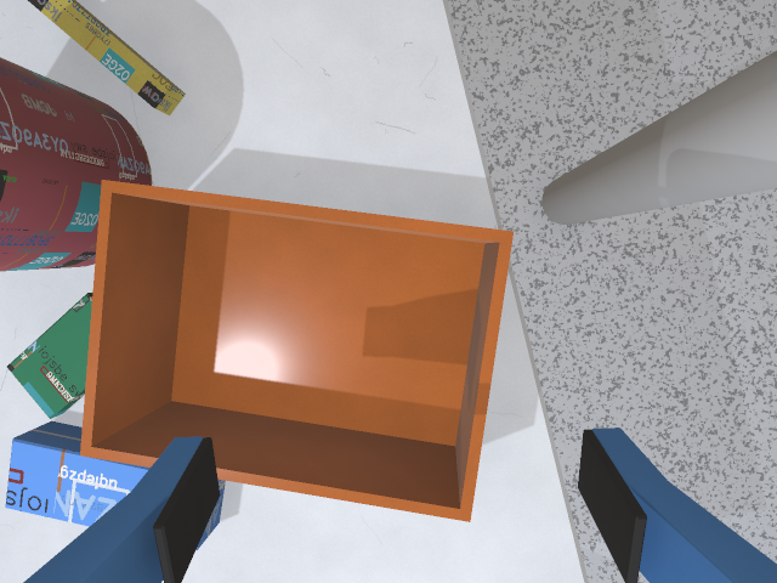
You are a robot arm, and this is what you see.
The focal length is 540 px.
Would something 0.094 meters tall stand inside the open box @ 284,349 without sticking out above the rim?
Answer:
nope
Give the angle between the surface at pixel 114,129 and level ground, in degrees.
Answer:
90
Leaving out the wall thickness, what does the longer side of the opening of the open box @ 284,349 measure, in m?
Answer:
0.125
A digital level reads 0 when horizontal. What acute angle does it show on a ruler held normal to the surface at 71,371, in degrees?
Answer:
90
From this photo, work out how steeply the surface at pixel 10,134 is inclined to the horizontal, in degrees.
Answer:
90
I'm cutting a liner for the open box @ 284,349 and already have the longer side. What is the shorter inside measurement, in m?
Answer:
0.086
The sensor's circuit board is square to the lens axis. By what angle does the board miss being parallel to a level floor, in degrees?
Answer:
7
